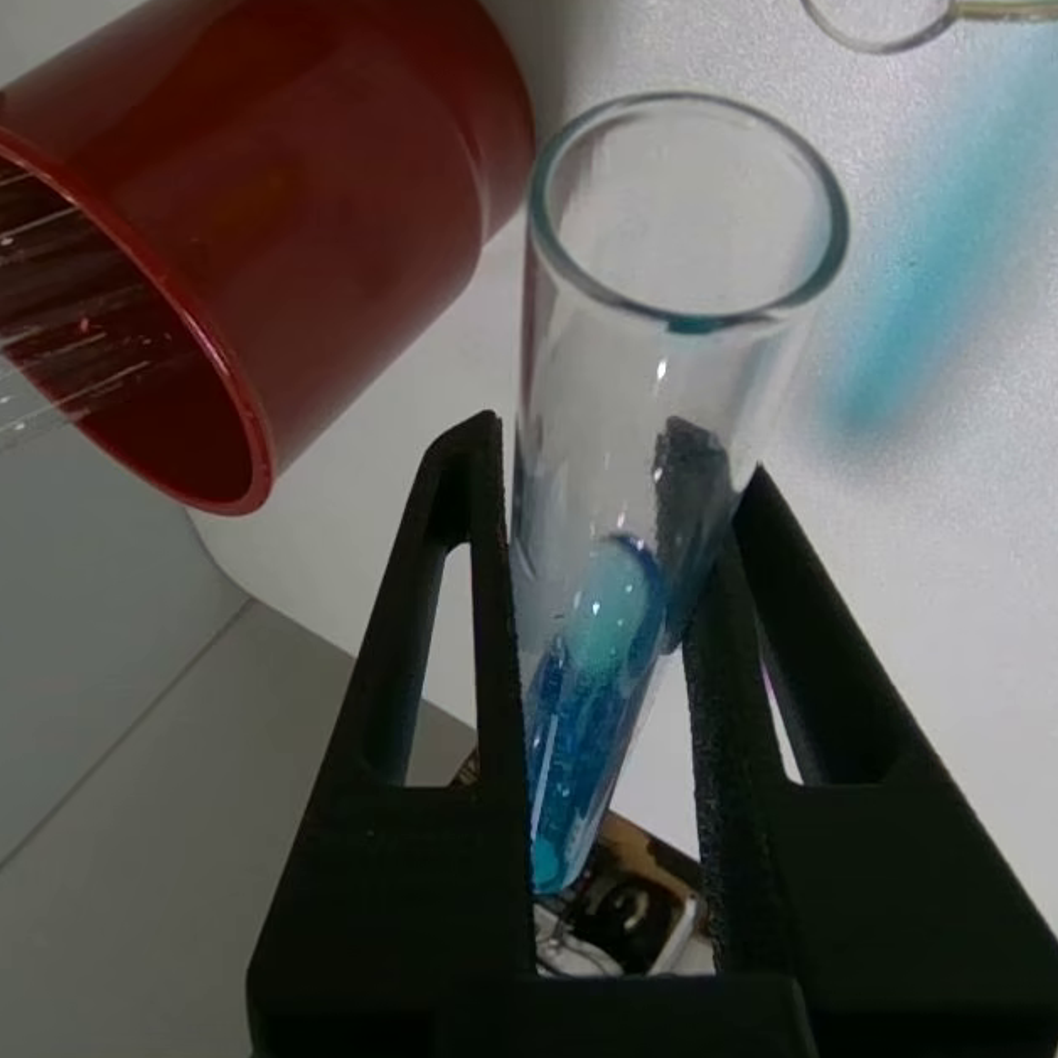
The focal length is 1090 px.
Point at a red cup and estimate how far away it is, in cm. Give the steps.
Location: (280, 128)
Edge pixels: (139, 8), (383, 368)
Span in pixels = √((383 − 139)² + (368 − 8)²) = 435 px
Actual span ≈ 7.3 cm
Depth = focal length × actual span / span in pixels = 1090 × 7.3 / 435 = 18.3 cm
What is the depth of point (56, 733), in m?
0.51
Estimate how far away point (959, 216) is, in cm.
17.9
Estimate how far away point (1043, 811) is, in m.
0.28
